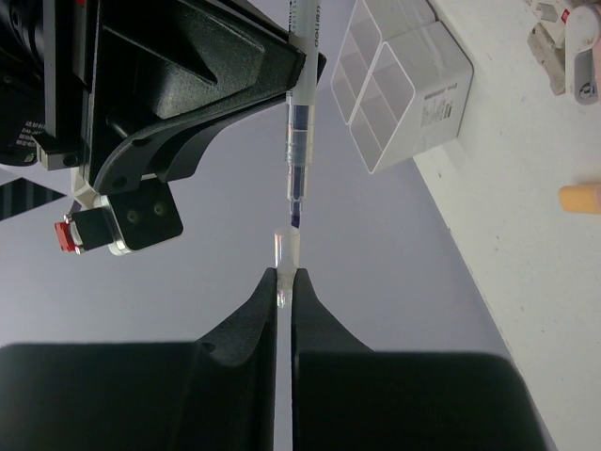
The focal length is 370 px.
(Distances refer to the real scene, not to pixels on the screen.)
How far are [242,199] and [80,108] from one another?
758 mm

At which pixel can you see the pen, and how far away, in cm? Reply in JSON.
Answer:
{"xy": [300, 140], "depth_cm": 12.6}

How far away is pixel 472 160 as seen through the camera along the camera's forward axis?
0.50m

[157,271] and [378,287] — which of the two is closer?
[378,287]

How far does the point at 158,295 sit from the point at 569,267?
2.625ft

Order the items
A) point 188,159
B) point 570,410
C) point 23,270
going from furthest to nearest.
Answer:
point 23,270 → point 570,410 → point 188,159

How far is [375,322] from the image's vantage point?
29.22 inches

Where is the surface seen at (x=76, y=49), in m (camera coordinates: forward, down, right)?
(0.146, -0.070, -0.089)

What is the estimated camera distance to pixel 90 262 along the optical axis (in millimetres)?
940

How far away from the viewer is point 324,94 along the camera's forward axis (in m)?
0.98

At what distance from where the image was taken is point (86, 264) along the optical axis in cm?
93.8

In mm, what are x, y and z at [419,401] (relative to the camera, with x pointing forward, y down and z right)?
(32, 15, 10)

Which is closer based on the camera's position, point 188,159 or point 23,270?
point 188,159

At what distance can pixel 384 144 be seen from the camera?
50.4 cm

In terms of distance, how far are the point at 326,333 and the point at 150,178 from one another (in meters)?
0.19

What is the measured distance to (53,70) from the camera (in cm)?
15.0

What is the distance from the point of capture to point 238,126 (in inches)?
39.56

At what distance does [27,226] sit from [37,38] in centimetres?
105.6
